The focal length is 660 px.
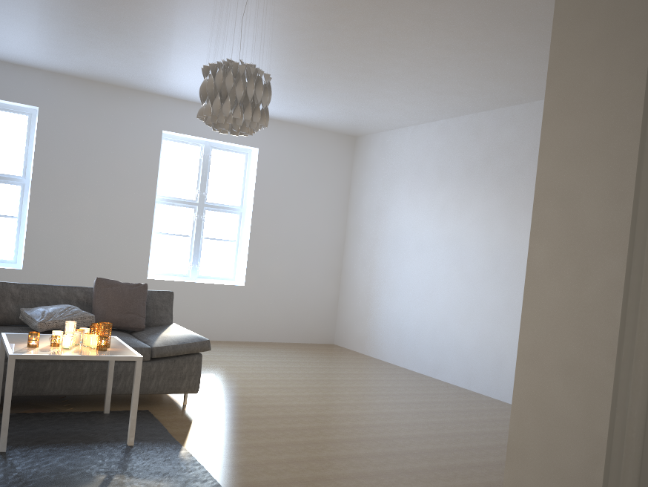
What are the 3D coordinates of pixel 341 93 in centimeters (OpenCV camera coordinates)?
(17, -149, 659)

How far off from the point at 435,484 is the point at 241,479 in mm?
1054

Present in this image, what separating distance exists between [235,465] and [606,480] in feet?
9.98

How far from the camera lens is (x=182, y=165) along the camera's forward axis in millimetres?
7976

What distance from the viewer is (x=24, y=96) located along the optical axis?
690cm

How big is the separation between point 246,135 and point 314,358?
4.49 meters

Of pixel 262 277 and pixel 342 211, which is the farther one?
pixel 342 211

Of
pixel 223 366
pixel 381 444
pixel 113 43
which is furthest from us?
pixel 223 366

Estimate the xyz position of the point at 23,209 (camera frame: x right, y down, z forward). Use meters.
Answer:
(-3.23, -0.36, 7.11)

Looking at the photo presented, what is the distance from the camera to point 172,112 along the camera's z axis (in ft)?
25.1

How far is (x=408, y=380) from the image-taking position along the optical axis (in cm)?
663

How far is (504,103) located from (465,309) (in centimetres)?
205

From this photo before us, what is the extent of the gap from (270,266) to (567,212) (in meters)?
7.59

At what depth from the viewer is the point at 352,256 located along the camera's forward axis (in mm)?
8615

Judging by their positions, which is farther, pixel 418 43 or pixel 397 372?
pixel 397 372

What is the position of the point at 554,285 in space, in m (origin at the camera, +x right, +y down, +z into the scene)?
(0.28, 0.05, 0.80)

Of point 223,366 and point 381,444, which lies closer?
point 381,444

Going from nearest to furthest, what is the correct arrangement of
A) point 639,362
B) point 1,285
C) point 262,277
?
point 639,362
point 1,285
point 262,277

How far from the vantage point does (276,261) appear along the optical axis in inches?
329

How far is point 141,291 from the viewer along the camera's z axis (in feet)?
16.9

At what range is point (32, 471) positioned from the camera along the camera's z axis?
10.2ft

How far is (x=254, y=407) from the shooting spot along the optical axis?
482 centimetres

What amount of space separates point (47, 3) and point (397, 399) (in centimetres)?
416
